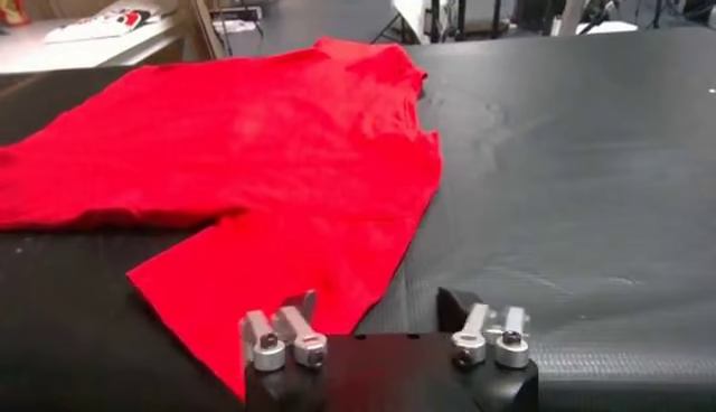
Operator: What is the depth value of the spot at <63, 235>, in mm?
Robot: 302 mm.
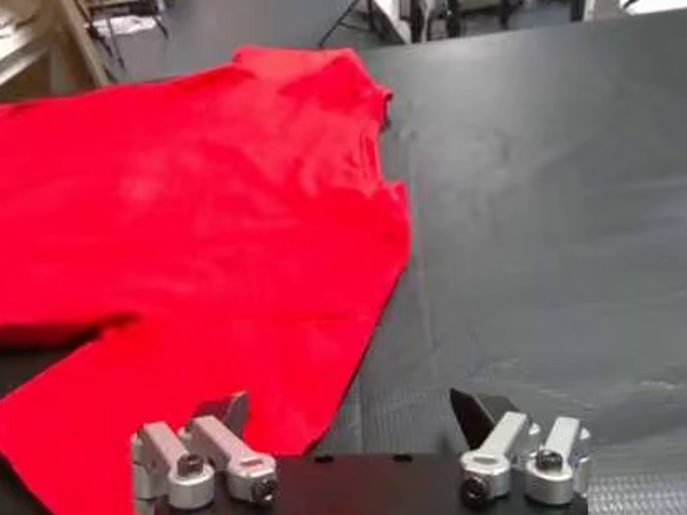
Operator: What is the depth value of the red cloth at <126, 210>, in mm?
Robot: 407 mm.
